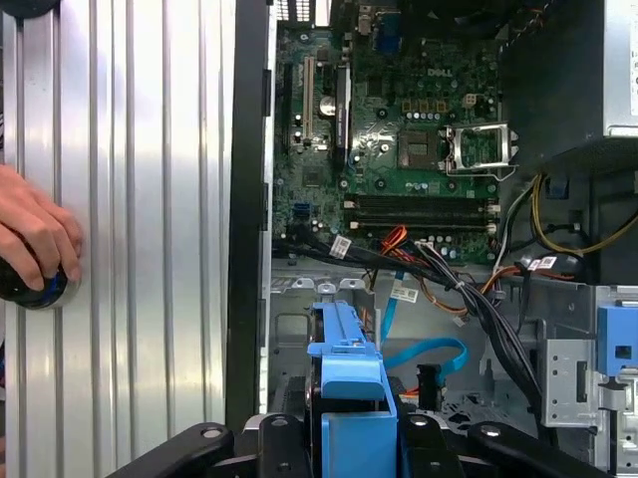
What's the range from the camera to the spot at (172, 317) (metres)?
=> Maybe 0.429 m.
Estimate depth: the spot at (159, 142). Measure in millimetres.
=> 429 mm, roughly.
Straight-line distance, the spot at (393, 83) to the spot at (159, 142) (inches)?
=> That's roughly 10.3 in.
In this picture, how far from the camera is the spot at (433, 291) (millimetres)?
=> Depth: 427 mm.
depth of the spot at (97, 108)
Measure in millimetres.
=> That's 429 mm.
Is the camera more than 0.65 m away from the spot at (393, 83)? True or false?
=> false
